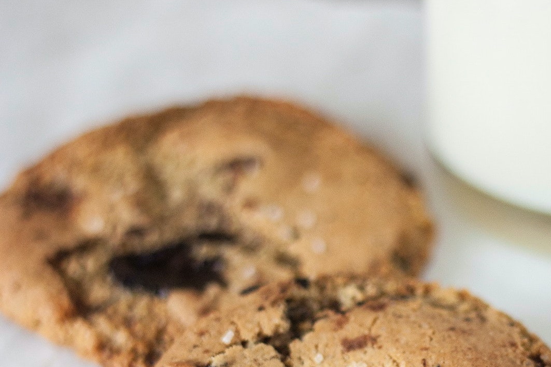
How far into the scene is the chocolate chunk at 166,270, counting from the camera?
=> 29.7 centimeters.
